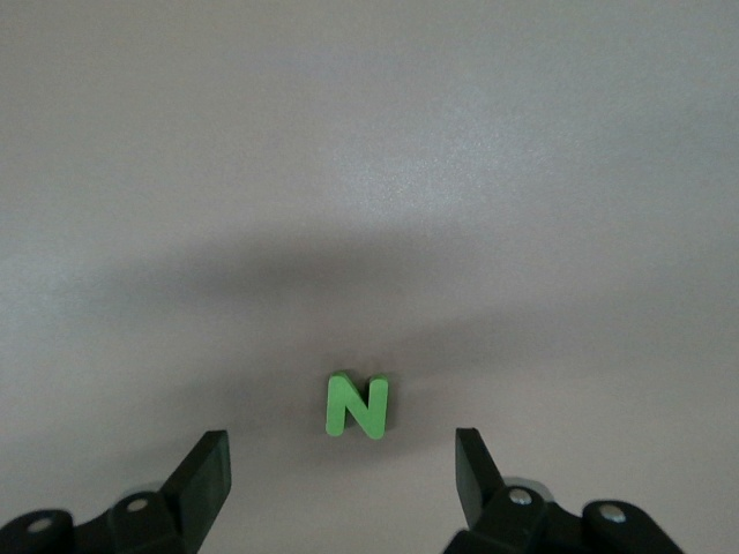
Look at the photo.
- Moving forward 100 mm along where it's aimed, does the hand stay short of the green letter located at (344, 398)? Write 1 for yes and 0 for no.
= 0
